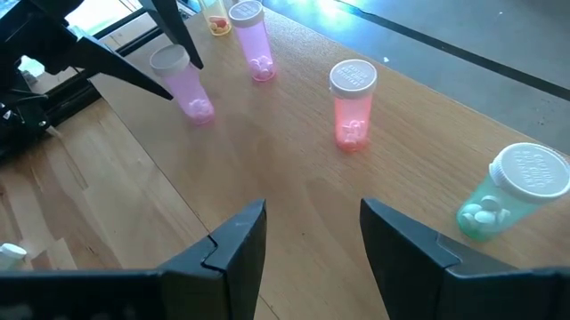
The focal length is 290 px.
If a sonar at the camera pinged, whose echo would come back first, the pill bottle @ (198, 112) or the pale green bottle @ (512, 192)?
The pale green bottle
Would rotating the camera to the left push the pale green bottle @ (512, 192) further from the centre of view?
Yes
Is a leftward sweep from the image centre the one that risks meeting the pale green bottle @ (512, 192)?
No
If the camera were focused on the pale green bottle @ (512, 192), would switching to the pill bottle @ (198, 112) mean focusing farther away?
Yes
If you were aiming the camera, would you swing it left or right to put the pill bottle @ (198, 112) dead centre?
Left
If a tracker's offset is estimated x minus true x (rightward positive), and it put the estimate on the pill bottle @ (198, 112) when the truth was the red-orange bottle @ (351, 101), is the offset positive or negative?
Negative
